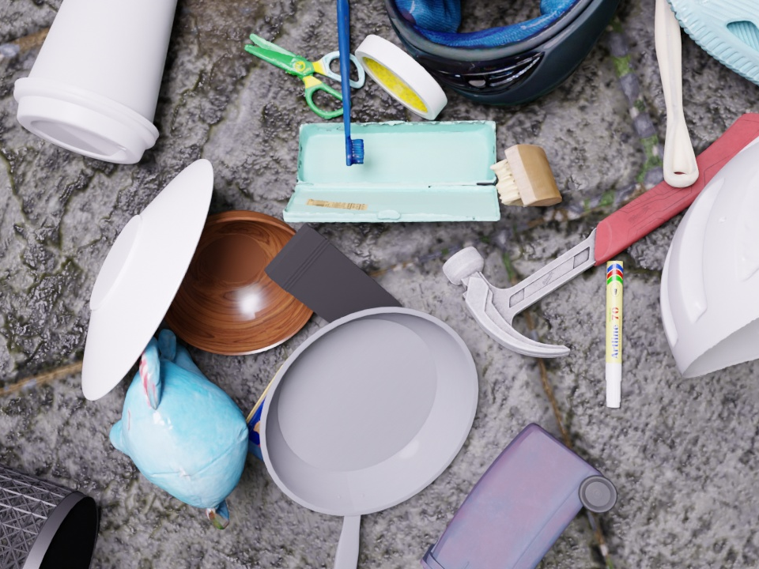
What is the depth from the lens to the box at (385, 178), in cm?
66.1
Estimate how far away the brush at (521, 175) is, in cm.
63.2
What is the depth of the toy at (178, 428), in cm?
62.9
